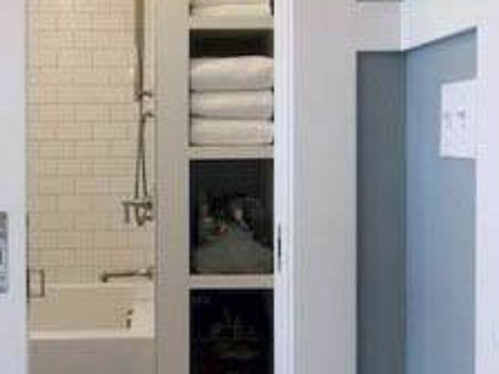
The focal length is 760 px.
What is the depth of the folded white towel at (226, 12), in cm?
210.0
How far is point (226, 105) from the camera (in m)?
2.10
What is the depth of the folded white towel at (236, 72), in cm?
209.8
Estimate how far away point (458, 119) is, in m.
1.06
